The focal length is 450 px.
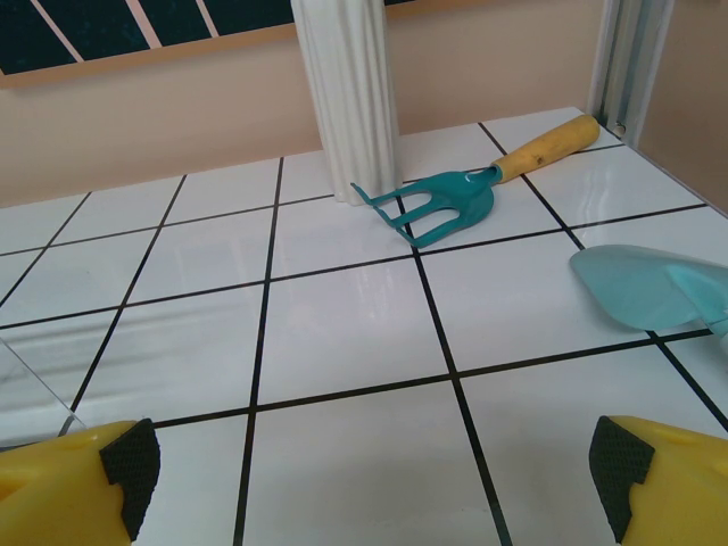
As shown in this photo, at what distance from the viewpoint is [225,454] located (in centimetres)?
20.3

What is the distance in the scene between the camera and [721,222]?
0.907 feet

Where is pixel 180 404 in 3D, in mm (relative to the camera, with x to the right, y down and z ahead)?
(-94, 65, 229)

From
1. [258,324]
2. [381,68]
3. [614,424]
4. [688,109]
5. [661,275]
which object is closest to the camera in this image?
[614,424]

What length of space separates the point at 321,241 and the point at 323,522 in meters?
0.194

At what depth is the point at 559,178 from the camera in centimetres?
34.4

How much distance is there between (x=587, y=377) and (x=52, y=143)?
51.4cm

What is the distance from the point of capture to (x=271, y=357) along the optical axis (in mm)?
245

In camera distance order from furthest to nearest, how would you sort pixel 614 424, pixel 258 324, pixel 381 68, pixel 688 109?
pixel 688 109
pixel 381 68
pixel 258 324
pixel 614 424

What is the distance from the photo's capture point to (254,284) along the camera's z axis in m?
0.296

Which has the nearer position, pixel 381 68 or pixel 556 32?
pixel 381 68

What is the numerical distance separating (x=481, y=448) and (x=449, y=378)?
3.8cm

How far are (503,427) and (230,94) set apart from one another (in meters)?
0.391

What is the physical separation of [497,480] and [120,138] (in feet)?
1.513

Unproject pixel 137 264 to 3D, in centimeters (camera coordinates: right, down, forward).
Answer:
(-17.1, -1.0, 33.7)

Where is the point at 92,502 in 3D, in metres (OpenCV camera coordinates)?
(-0.045, 0.037, 0.073)

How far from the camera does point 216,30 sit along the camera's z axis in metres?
0.402

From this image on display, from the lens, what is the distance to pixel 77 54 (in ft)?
1.326

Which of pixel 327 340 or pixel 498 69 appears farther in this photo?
pixel 498 69

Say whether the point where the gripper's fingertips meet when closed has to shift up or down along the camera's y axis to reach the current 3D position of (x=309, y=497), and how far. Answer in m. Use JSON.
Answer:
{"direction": "down", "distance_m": 0.055}

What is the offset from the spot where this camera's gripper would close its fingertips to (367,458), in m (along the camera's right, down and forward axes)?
(0.000, 0.043, 0.098)

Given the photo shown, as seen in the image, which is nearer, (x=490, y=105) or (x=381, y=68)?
(x=381, y=68)

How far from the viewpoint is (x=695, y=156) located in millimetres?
377

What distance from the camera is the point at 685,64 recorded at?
0.376 m

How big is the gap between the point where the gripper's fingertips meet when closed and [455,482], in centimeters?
10.4

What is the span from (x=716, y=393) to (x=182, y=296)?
11.60 inches

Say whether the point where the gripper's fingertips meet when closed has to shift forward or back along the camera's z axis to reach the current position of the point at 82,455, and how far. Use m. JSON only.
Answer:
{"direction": "back", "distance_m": 0.019}
